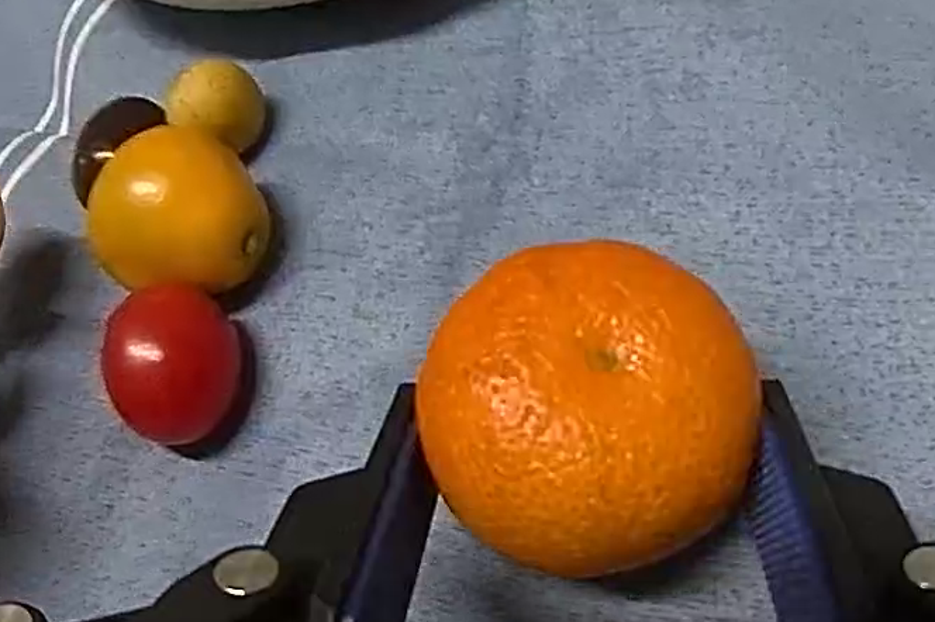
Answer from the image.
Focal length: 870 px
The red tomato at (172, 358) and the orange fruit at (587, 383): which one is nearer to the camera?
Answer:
The orange fruit
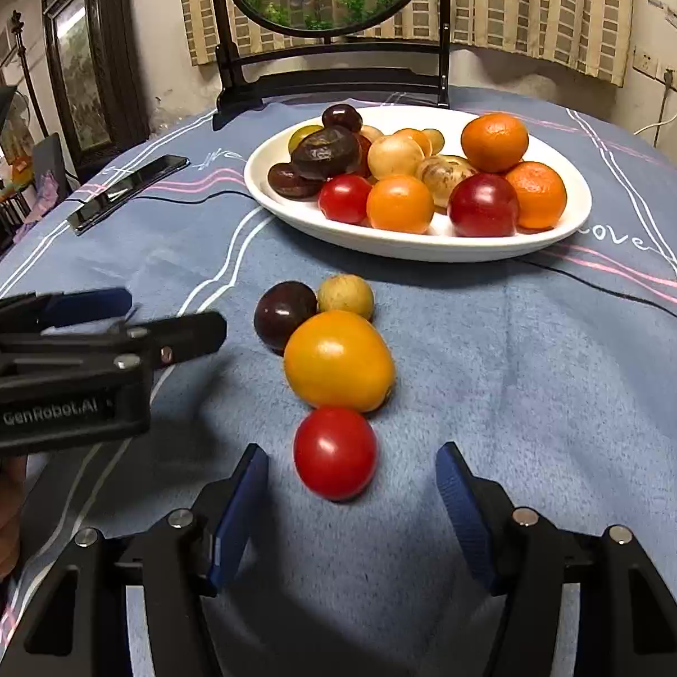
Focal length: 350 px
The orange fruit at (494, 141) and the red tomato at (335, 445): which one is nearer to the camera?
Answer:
The red tomato
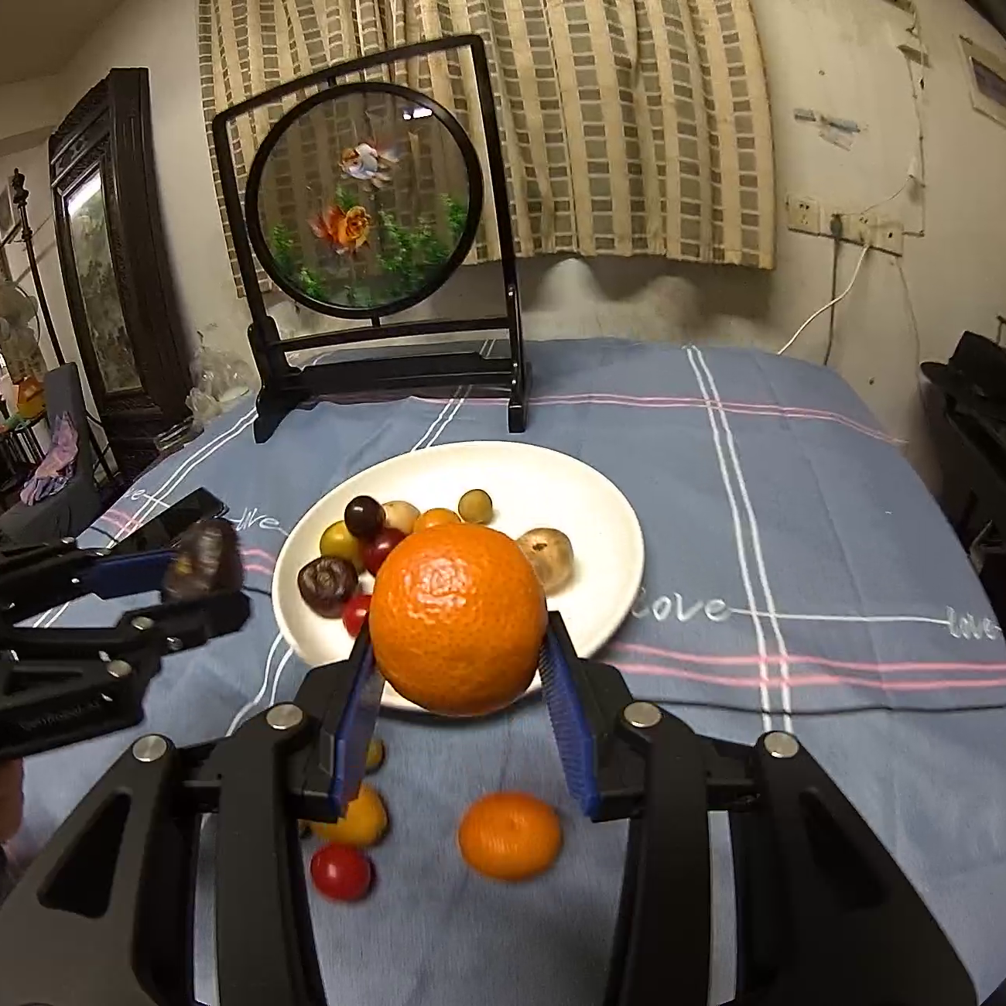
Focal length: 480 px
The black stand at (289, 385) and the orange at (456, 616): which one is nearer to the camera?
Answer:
The orange
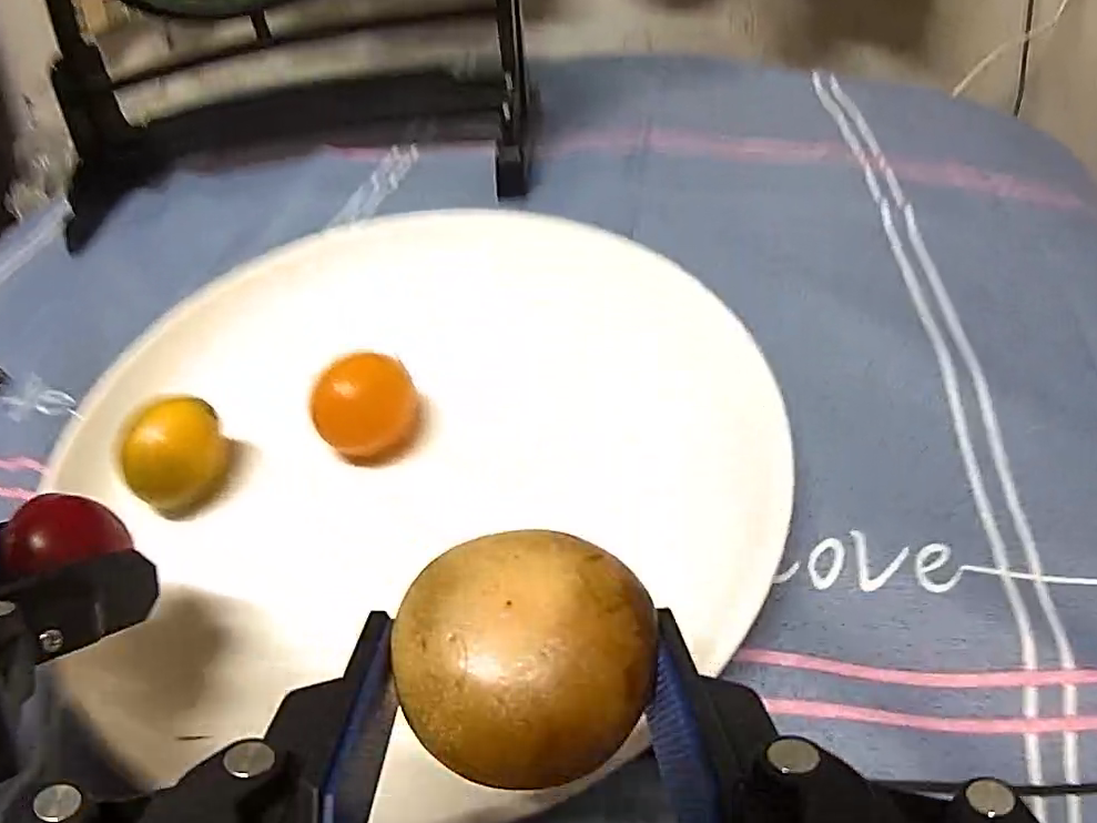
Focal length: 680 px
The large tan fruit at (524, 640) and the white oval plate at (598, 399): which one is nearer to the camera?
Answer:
The large tan fruit
